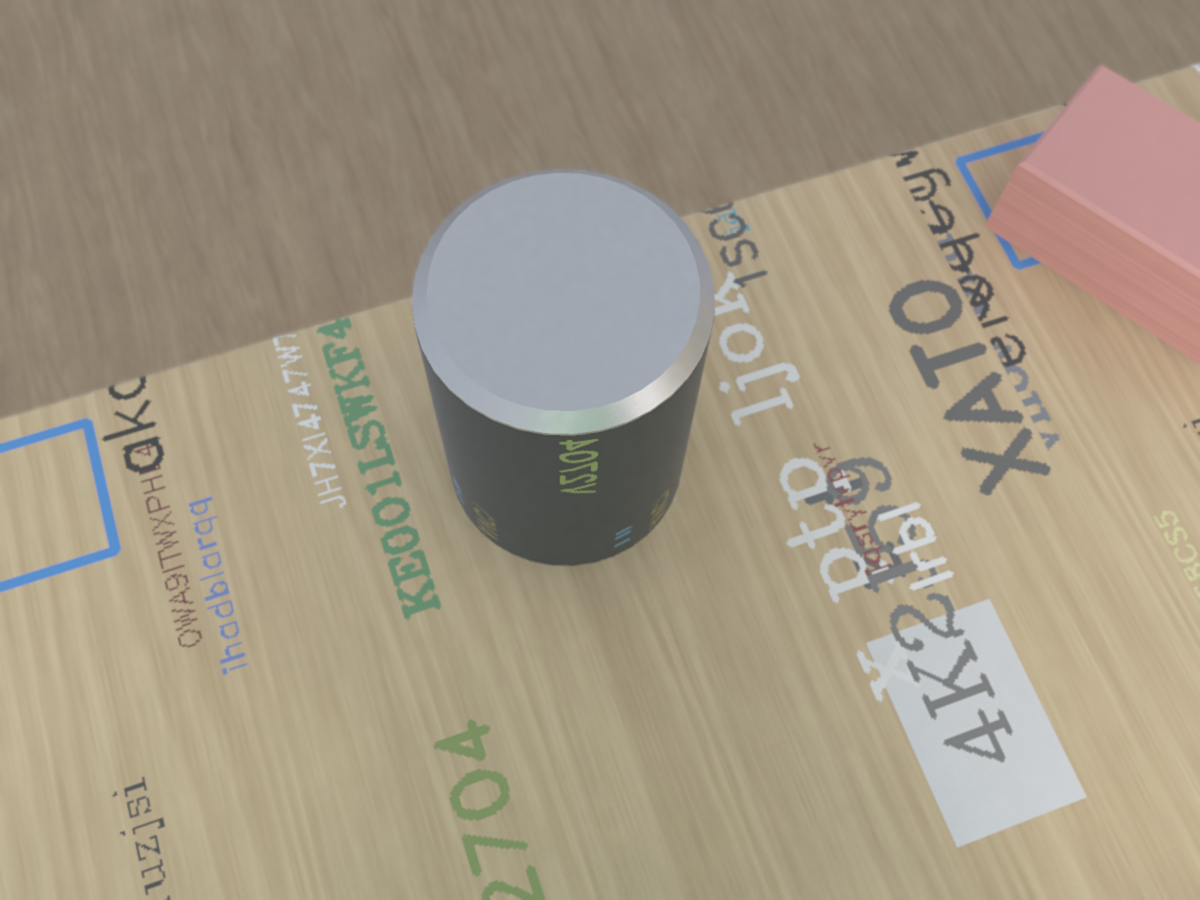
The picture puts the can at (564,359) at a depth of 12 inches.
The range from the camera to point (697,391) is 13 inches.
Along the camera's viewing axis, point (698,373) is 12 inches out.
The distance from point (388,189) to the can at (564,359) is 46 inches.
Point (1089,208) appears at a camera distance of 16 inches.
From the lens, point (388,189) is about 56 inches away.
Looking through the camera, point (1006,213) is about 17 inches away.
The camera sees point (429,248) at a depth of 12 inches.
